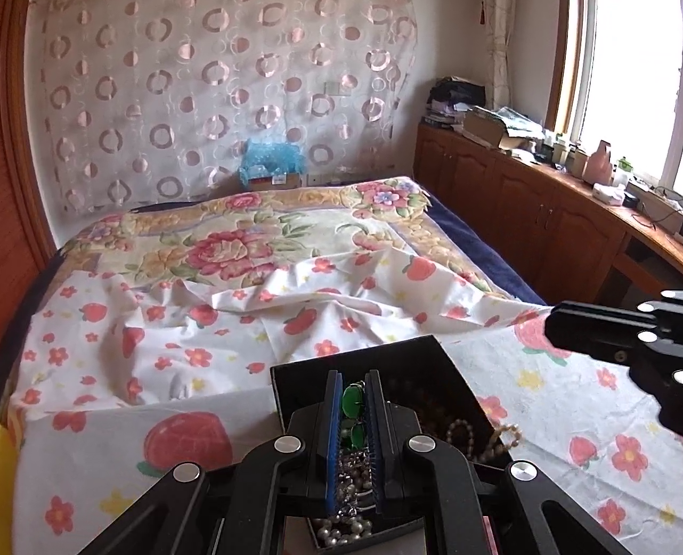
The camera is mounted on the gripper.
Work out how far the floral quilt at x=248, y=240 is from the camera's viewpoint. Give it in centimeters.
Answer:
101.8 cm.
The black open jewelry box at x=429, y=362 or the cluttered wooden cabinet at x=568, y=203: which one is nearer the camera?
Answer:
The black open jewelry box.
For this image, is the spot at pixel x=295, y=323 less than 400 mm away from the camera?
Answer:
No.
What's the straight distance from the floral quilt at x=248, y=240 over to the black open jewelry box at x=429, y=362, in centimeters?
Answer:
87.7 cm.
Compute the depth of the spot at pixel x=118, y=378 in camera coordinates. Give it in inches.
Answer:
19.5 in.
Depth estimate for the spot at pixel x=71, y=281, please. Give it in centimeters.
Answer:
71.1 cm.
